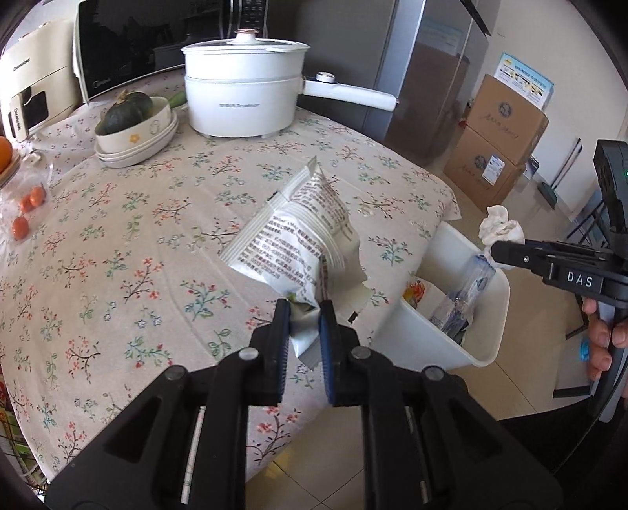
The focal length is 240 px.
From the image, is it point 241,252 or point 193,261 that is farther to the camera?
point 193,261

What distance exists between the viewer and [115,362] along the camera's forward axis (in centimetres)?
15.5

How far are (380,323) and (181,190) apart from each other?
0.981 ft

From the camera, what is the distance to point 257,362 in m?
0.072

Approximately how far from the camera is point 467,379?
18.27 inches

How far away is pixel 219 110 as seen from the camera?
332 millimetres

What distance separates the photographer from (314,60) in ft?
1.852

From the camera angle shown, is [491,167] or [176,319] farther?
[491,167]

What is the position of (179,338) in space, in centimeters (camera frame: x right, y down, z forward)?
(-11.2, 8.3, 18.6)

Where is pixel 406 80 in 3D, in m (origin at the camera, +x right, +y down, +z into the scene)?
(0.242, -0.391, 0.429)

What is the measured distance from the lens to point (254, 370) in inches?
2.79

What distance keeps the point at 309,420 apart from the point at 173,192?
318 millimetres

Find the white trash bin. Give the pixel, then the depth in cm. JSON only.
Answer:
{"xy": [443, 345], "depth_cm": 27.6}

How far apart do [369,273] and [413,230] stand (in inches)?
4.22

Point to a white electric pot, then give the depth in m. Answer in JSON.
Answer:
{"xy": [243, 90], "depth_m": 0.310}

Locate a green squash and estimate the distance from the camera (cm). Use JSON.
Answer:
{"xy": [124, 113], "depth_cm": 26.5}

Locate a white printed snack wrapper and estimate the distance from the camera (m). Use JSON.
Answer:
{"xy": [292, 235], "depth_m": 0.113}

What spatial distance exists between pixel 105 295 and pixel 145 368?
0.097 metres

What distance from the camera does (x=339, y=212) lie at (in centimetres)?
12.5

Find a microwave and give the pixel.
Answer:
(130, 47)

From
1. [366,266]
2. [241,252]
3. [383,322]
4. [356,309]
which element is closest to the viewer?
[241,252]

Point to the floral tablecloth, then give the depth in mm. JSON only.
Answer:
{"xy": [117, 255], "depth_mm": 224}

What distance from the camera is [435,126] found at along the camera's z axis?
76.9 centimetres
